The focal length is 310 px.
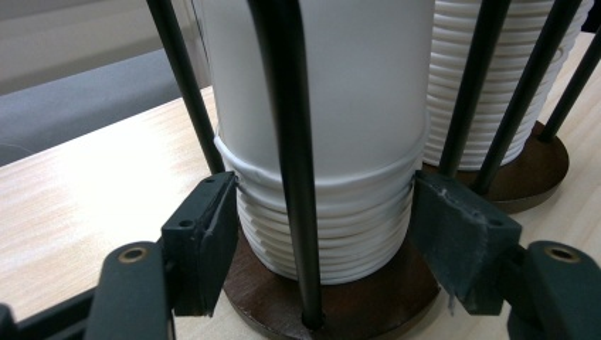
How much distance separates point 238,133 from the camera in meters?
0.078

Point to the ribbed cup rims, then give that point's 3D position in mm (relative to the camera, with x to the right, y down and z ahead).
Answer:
[326, 234], at (7, 17, 84)

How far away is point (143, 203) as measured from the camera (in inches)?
7.00

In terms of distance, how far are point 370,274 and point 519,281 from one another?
0.211 feet

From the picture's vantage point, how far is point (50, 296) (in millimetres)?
136

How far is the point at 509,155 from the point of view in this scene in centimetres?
15.8

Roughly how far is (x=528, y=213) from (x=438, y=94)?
76 millimetres

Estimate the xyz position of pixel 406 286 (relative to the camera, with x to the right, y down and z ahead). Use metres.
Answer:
(0.040, 0.044, 0.116)

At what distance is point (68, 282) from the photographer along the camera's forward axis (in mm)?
141

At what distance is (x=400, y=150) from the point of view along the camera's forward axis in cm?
7.8

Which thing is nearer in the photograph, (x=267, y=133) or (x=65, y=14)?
(x=267, y=133)

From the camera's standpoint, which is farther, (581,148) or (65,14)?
(65,14)

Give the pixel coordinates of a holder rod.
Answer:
(288, 157)

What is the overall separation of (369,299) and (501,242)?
61 millimetres

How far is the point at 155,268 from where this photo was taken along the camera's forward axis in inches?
2.24

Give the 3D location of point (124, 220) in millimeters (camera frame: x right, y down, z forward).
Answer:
(-97, 27, 169)

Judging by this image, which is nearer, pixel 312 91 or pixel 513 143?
pixel 312 91

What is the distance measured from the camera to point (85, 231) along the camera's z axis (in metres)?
0.164

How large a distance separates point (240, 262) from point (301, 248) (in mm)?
65
